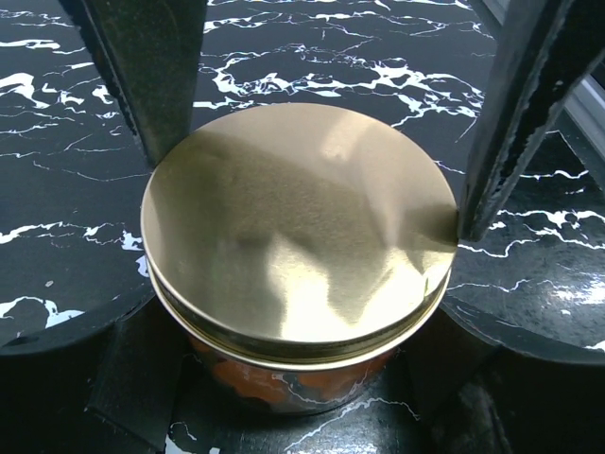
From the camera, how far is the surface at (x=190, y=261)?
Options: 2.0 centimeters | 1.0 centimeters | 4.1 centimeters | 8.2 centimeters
8.2 centimeters
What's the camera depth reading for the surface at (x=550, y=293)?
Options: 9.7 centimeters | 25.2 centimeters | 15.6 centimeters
15.6 centimeters
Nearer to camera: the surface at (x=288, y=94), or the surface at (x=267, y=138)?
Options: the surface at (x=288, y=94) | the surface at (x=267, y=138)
the surface at (x=267, y=138)
